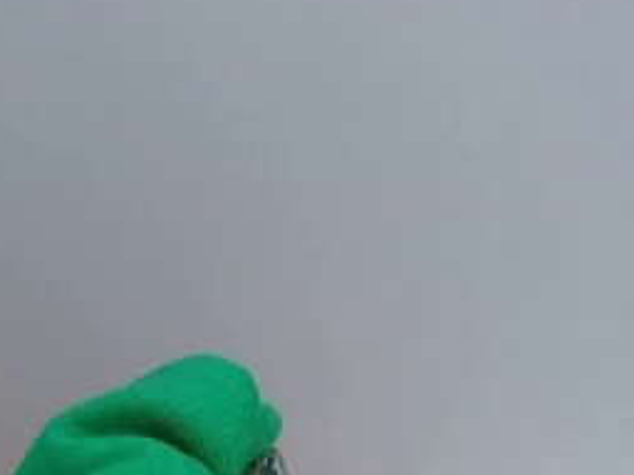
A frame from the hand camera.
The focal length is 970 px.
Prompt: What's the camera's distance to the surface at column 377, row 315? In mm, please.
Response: 552 millimetres.

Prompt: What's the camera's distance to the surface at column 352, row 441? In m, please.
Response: 0.585 metres.

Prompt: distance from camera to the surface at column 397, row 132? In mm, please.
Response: 512 millimetres.

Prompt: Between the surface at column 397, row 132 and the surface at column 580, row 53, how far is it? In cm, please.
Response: 9.9 centimetres.

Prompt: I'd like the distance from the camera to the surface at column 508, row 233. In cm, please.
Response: 53.2 centimetres.

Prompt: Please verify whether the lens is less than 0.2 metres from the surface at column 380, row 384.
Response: No.

